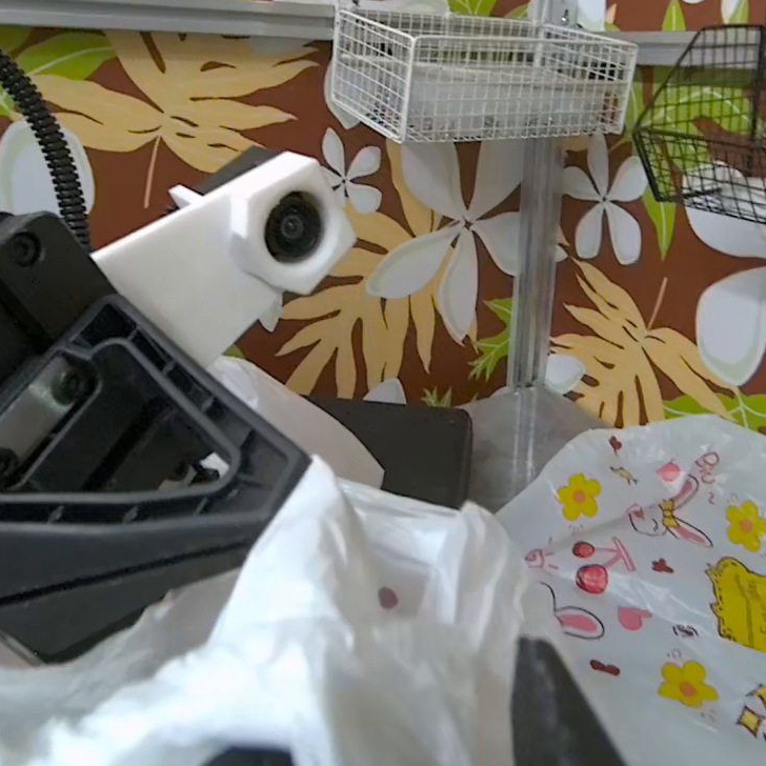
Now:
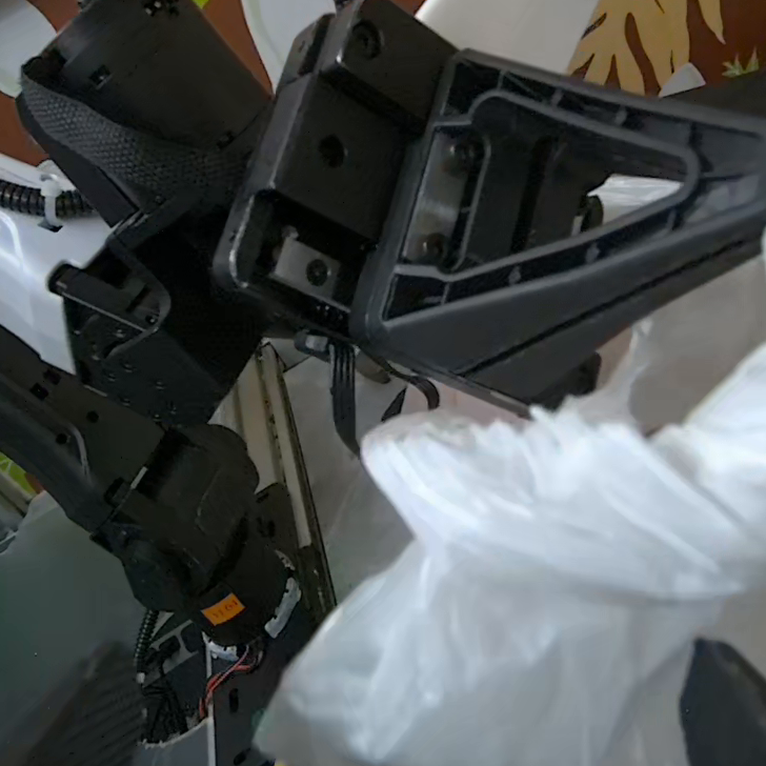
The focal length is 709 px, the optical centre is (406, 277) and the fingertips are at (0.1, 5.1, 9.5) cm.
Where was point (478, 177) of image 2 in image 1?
[78, 410]
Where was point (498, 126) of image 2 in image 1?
[115, 371]
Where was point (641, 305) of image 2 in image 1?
[159, 580]
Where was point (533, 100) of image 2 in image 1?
[152, 362]
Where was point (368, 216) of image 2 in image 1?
out of view
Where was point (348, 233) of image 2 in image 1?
out of view
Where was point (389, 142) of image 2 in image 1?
[11, 347]
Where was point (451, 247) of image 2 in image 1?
[19, 468]
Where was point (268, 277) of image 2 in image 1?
out of view
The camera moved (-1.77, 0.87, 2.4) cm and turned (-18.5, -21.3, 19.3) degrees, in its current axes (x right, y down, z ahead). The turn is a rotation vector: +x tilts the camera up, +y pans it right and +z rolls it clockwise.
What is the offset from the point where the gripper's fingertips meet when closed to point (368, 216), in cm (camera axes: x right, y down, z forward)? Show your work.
In image 1: out of view, so can't triangulate
Depth ~ 16.1 cm
Right of the camera = (x - centre x) * depth / focal length = (368 - 406) * 16.1 / 709 = -0.9 cm
Down from the camera = (y - centre y) * depth / focal length = (216 - 277) * 16.1 / 709 = -1.4 cm
From the fingertips = (right, down, depth) - fingertips = (-0.9, -1.4, 16.1) - (0.1, 5.1, 9.5) = (-1.0, -6.5, 6.6) cm
Between the fingers? no
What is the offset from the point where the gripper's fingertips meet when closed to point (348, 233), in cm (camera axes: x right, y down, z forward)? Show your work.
In image 1: out of view, so can't triangulate
Depth ~ 16.2 cm
Right of the camera = (x - centre x) * depth / focal length = (348 - 406) * 16.2 / 709 = -1.3 cm
Down from the camera = (y - centre y) * depth / focal length = (233 - 277) * 16.2 / 709 = -1.0 cm
From the fingertips = (right, down, depth) - fingertips = (-1.3, -1.0, 16.2) - (0.1, 5.1, 9.5) = (-1.4, -6.1, 6.7) cm
Between the fingers? no
